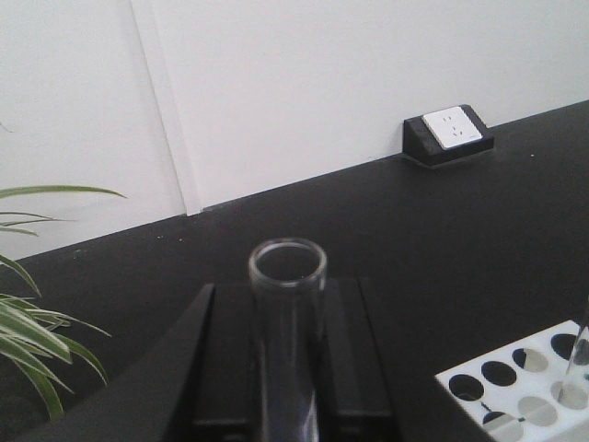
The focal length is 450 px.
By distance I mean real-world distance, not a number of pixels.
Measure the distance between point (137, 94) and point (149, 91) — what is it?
0.060 ft

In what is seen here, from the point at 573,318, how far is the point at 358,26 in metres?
0.545

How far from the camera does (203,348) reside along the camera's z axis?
89 millimetres

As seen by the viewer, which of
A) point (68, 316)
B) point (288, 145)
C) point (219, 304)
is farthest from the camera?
point (288, 145)

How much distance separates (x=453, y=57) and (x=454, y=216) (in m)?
0.356

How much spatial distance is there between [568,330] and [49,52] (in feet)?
2.245

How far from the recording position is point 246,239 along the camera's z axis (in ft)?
2.307

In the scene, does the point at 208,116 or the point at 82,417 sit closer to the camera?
the point at 82,417

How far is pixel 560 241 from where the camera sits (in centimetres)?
61.0

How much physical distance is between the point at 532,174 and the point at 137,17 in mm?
677

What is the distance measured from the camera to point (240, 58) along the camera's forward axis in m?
0.730

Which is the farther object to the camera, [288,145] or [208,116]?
[288,145]

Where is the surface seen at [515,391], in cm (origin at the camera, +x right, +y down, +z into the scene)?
(16.1, 13.2, 31.9)

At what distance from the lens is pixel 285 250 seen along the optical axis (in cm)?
10.2

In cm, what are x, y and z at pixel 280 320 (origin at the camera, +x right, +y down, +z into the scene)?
(-0.1, 2.4, 9.2)

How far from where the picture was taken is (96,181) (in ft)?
2.396

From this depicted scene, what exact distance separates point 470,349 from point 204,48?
0.551 metres

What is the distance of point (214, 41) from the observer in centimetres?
70.5

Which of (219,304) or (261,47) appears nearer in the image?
(219,304)

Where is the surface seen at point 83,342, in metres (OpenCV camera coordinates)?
(-0.241, 0.168, 0.551)

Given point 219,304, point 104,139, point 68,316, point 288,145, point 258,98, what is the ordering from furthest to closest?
point 288,145, point 258,98, point 104,139, point 68,316, point 219,304

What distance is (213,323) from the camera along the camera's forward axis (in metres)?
0.097

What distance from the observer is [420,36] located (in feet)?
2.727
